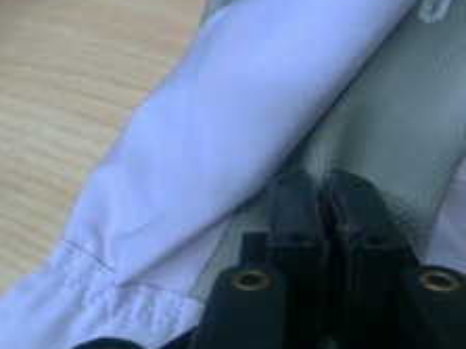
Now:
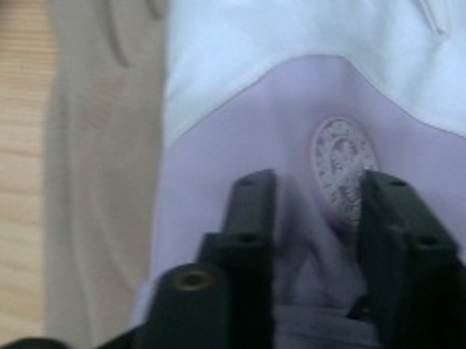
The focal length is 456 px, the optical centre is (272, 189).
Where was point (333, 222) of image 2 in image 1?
moved
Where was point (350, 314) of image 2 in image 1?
moved
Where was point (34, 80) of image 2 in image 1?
out of view
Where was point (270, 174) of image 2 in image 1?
moved
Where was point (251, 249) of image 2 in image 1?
on the gripper
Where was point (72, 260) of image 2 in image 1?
out of view
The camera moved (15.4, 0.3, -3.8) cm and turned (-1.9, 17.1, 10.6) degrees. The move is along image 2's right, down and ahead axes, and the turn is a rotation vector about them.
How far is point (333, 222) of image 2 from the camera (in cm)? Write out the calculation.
Same point in image 1: it moved, so can't triangulate
Depth by eye: about 9.6 cm
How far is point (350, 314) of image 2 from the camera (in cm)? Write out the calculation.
Same point in image 1: it moved, so can't triangulate
Depth by eye: about 9.1 cm
